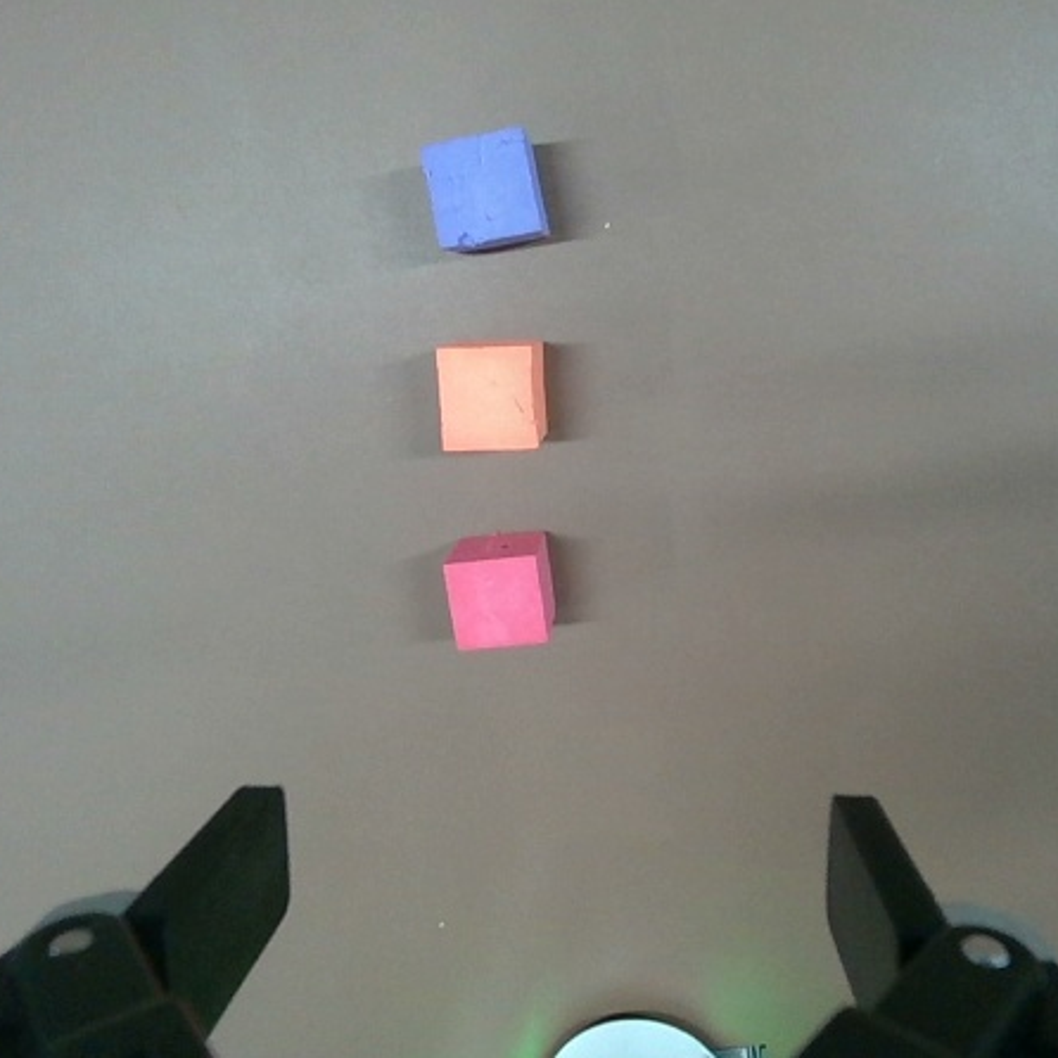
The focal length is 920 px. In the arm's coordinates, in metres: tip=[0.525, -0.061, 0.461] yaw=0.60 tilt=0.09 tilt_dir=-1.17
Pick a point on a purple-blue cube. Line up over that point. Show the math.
Purple-blue cube: at (485, 186)
Where the gripper would land: (614, 466)
Gap right in the picture ≈ -0.070 m
Gap up in the picture ≈ 0.175 m
Picture right, in the arm's axes = (cos(yaw), sin(yaw)) = (cos(0.60), sin(0.60)) = (0.825, 0.565)
Picture up, in the arm's axes = (-sin(yaw), cos(yaw)) = (-0.565, 0.825)
Move = gap right · picture right + gap up · picture up = -0.070 · (0.825, 0.565) + 0.175 · (-0.565, 0.825) = (-0.157, 0.105) m
New position = tip + move = (0.525, -0.061) + (-0.157, 0.105) = (0.368, 0.044) m
Distance to move = √((-0.157)² + 0.105²) = 0.189 m
Lined up already (within 0.02 m)? 0.189 ≥ 0.02, so no
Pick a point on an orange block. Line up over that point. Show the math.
Orange block: at (494, 394)
Where the gripper would land: (614, 466)
Gap right in the picture ≈ -0.071 m
Gap up in the picture ≈ 0.054 m
Picture right, in the arm's axes = (cos(yaw), sin(yaw)) = (cos(0.60), sin(0.60)) = (0.825, 0.565)
Picture up, in the arm's axes = (-sin(yaw), cos(yaw)) = (-0.565, 0.825)
Move = gap right · picture right + gap up · picture up = -0.071 · (0.825, 0.565) + 0.054 · (-0.565, 0.825) = (-0.089, 0.004) m
New position = tip + move = (0.525, -0.061) + (-0.089, 0.004) = (0.436, -0.057) m
Distance to move = √((-0.089)² + 0.004²) = 0.089 m
Lined up already (within 0.02 m)? 0.089 ≥ 0.02, so no
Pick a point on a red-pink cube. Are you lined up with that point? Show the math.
Red-pink cube: at (496, 591)
Where the gripper would land: (614, 466)
Gap right in the picture ≈ -0.076 m
Gap up in the picture ≈ -0.072 m
Picture right, in the arm's axes = (cos(yaw), sin(yaw)) = (cos(0.60), sin(0.60)) = (0.825, 0.565)
Picture up, in the arm's axes = (-sin(yaw), cos(yaw)) = (-0.565, 0.825)
Move = gap right · picture right + gap up · picture up = -0.076 · (0.825, 0.565) + (-0.072) · (-0.565, 0.825) = (-0.022, -0.102) m
New position = tip + move = (0.525, -0.061) + (-0.022, -0.102) = (0.503, -0.163) m
Distance to move = √((-0.022)² + (-0.102)²) = 0.104 m
Lined up (within 0.02 m)? 0.104 ≥ 0.02, so no
